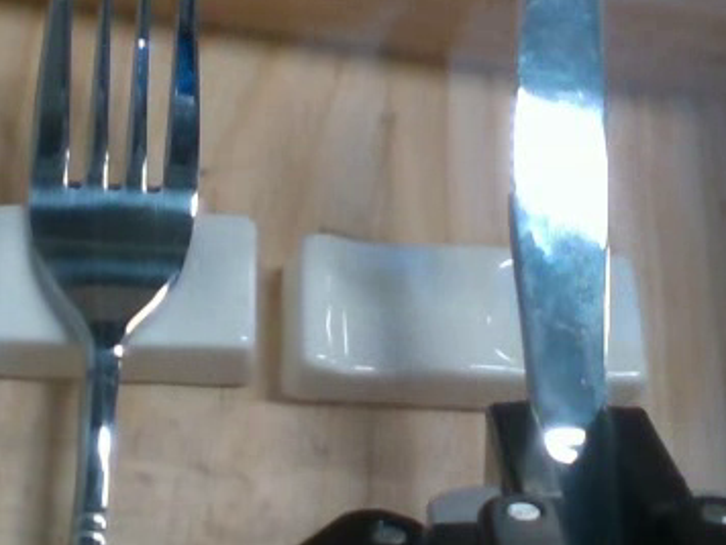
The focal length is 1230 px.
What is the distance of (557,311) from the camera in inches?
7.06

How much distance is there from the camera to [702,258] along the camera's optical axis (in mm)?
293

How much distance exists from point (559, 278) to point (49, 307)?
107 mm

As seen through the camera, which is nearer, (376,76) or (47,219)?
(47,219)

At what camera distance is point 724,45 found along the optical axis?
29.8cm

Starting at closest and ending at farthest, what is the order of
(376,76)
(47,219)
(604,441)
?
(604,441)
(47,219)
(376,76)

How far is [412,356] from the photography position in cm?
25.1

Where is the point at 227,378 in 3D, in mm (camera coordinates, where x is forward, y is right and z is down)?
(252, -28, 22)

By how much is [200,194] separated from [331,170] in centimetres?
3.1

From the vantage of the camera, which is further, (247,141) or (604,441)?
(247,141)

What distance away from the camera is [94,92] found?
250mm

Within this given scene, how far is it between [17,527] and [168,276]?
5.5 cm

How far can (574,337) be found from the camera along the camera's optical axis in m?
0.178

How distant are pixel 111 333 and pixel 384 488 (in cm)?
6.3

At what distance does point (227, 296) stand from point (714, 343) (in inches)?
4.46

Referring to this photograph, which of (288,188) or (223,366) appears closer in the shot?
(223,366)

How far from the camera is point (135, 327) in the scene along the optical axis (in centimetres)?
24.1

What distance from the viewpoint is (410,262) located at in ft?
0.852

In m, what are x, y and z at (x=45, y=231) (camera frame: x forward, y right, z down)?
(0.235, -0.061, -0.008)

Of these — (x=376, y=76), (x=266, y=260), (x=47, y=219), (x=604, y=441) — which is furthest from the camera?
(x=376, y=76)

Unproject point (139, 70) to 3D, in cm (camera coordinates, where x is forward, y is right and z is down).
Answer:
(25.5, -4.6, -4.2)

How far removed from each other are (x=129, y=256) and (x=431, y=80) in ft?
0.333

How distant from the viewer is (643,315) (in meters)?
0.283
